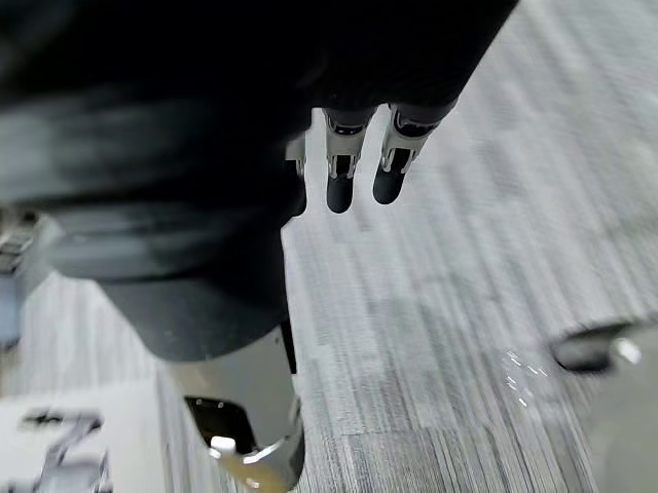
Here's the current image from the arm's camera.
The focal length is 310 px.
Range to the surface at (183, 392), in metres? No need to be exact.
0.07 meters
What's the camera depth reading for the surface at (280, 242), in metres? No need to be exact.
0.07 meters
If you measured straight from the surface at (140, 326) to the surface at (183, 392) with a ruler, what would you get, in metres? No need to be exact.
0.02 meters
